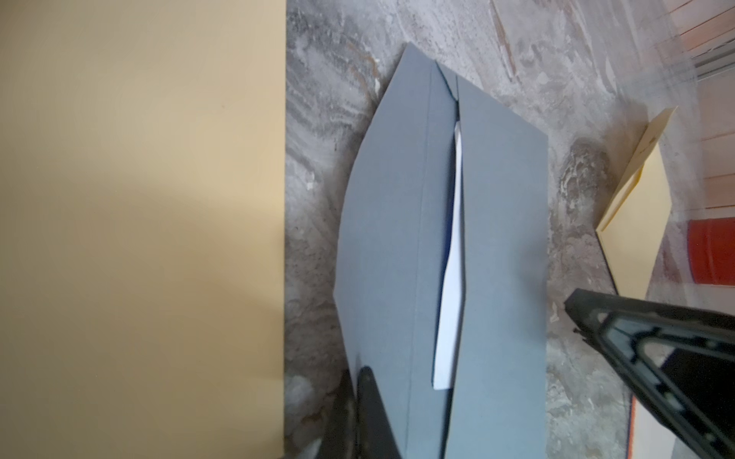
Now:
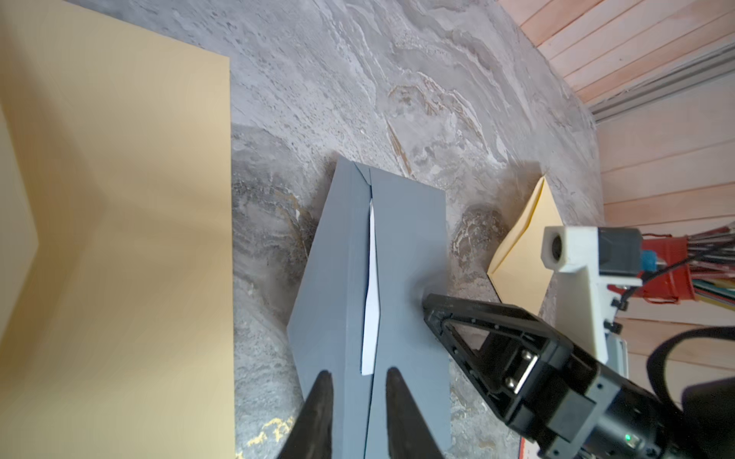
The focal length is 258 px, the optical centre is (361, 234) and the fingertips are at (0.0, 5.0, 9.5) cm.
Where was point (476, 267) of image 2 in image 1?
[584, 220]
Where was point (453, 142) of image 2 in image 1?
[562, 50]
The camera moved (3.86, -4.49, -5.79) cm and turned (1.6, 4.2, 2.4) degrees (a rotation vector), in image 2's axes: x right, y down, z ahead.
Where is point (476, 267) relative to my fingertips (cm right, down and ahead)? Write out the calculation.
Same point in image 1: (584, 220)
Lens distortion: small
Corrected for the turn = (584, 220) rotated by (-1.6, -4.2, -2.4) degrees = (552, 219)
Disparity in x = 552 - 476 = 76 px
Pixels from centre = 552 - 361 = 191 px
Depth = (focal length × move right - pixels from centre × move ahead) / disparity = (258 × 3.86 - 191 × (-5.79)) / 76 = (995.88 - (-1105.89)) / 76 = 2101.77 / 76 = 27.7 cm
Right of the camera ≈ 12.4 cm
Down from the camera ≈ 3.4 cm
Offset = (right, down, depth) - fingertips = (12.4, 3.4, 27.7) - (0.0, 5.0, 9.5) = (12.4, -1.6, 18.2) cm
Between the fingers? no
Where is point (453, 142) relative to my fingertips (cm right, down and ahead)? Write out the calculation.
Same point in image 1: (562, 50)
Lens distortion: small
Corrected for the turn = (562, 50) rotated by (-1.6, -4.2, -2.4) degrees = (523, 62)
Disparity in y = 62 - 142 = -80 px
Pixels from centre = 62 - 234 = -172 px
Depth = (focal length × move down - pixels from centre × move ahead) / disparity = (258 × (-4.49) - (-172) × (-5.79)) / (-80) = (-1158.42 - 995.88) / (-80) = -2154.3 / (-80) = 26.9 cm
Right of the camera ≈ 9.7 cm
Down from the camera ≈ -9.0 cm
Offset = (right, down, depth) - fingertips = (9.7, -9.0, 26.9) - (0.0, 5.0, 9.5) = (9.7, -14.0, 17.4) cm
Between the fingers? no
